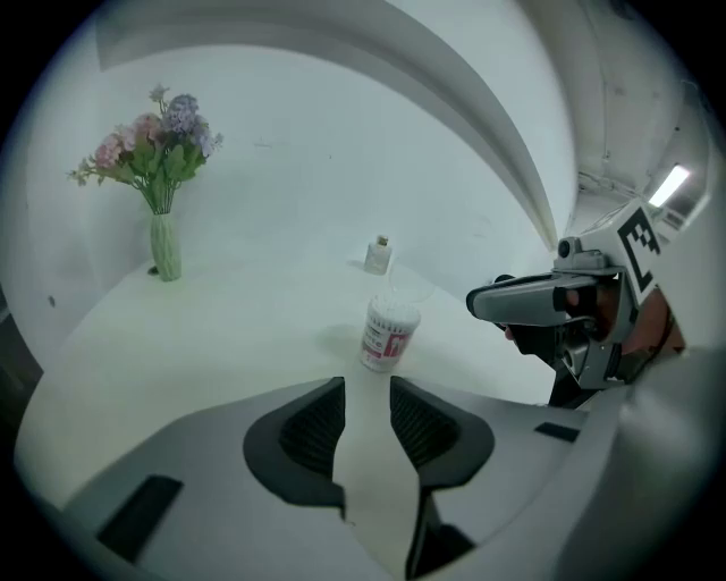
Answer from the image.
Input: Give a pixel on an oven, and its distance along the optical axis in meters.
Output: oven not found
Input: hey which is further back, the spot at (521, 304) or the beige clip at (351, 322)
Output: no beige clip in view
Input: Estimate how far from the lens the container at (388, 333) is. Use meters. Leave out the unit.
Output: 0.171
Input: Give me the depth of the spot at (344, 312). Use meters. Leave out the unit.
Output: 0.297
